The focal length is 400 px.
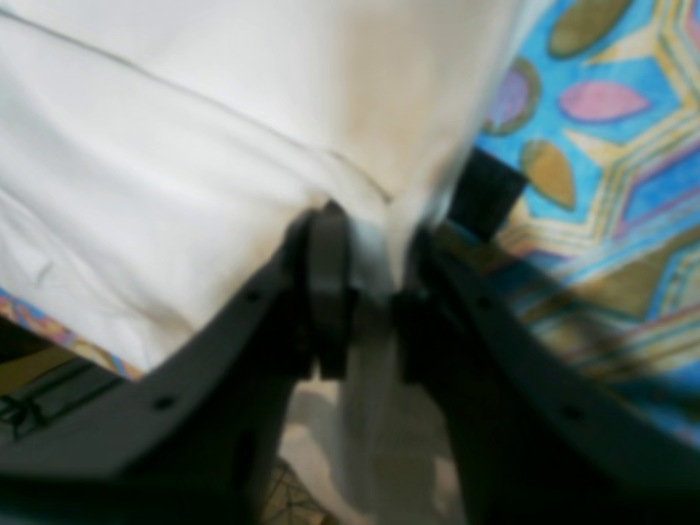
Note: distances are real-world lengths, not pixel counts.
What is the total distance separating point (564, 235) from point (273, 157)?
77 mm

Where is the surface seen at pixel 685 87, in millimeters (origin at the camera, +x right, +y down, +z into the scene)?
(65, -34, 74)

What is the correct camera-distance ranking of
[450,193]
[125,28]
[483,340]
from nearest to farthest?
1. [483,340]
2. [450,193]
3. [125,28]

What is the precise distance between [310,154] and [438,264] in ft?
0.144

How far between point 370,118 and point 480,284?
47mm

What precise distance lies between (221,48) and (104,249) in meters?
0.083

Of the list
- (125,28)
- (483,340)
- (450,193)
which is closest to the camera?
(483,340)

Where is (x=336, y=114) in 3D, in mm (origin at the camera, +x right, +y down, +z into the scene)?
(-3, -36, 99)

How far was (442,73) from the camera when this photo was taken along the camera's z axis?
0.084 m

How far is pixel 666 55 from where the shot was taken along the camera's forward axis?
7.4 centimetres

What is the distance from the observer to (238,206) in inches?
4.73

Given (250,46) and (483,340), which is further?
(250,46)

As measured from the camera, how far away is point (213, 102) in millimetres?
112

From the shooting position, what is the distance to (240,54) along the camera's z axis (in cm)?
10.3

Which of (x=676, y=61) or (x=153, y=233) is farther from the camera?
(x=153, y=233)

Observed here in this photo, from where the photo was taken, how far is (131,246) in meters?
0.140

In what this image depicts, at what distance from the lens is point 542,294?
0.100m

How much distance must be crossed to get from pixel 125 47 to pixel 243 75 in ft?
0.138

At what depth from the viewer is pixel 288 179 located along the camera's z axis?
110 mm

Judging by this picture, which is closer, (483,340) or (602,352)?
(483,340)

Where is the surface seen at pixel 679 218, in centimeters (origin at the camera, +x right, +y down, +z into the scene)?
(7.0, -0.9, 8.2)

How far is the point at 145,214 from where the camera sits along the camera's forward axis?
0.442 ft

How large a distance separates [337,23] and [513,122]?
1.81 inches
